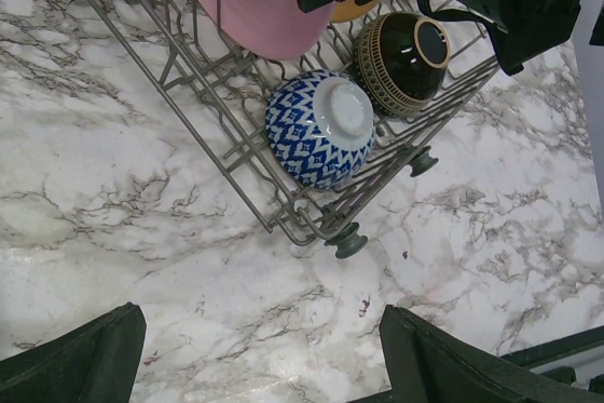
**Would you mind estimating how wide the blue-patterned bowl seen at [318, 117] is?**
The estimated width of the blue-patterned bowl seen at [318, 117] is 9.8 cm.

